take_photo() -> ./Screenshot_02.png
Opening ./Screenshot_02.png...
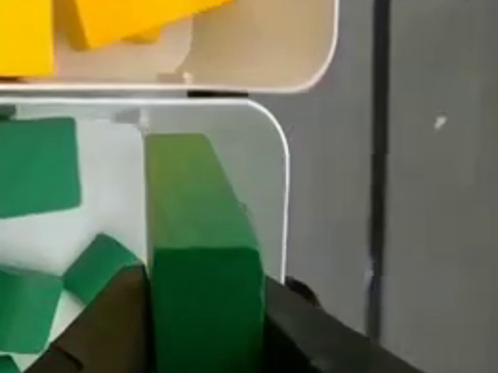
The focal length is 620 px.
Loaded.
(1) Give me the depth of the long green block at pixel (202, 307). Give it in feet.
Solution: 0.3 ft
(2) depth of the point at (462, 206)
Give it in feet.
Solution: 6.5 ft
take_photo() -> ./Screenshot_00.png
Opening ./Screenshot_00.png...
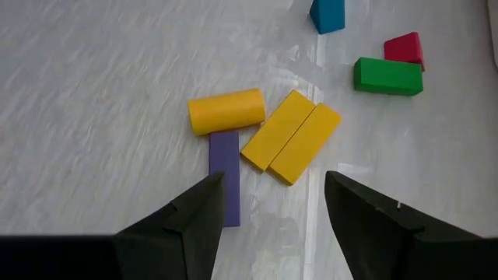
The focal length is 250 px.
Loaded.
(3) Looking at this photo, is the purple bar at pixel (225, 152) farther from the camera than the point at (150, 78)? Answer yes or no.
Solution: no
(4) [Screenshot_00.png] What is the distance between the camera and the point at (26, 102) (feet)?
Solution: 0.7 ft
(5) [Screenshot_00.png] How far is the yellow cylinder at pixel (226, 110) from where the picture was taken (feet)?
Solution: 0.7 ft
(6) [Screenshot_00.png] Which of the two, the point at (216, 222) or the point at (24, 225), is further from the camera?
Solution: the point at (24, 225)
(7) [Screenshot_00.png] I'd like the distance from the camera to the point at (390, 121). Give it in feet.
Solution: 0.8 ft
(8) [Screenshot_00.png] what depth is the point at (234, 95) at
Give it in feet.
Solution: 0.7 ft
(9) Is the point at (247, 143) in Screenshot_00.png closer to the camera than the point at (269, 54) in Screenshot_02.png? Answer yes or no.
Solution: yes
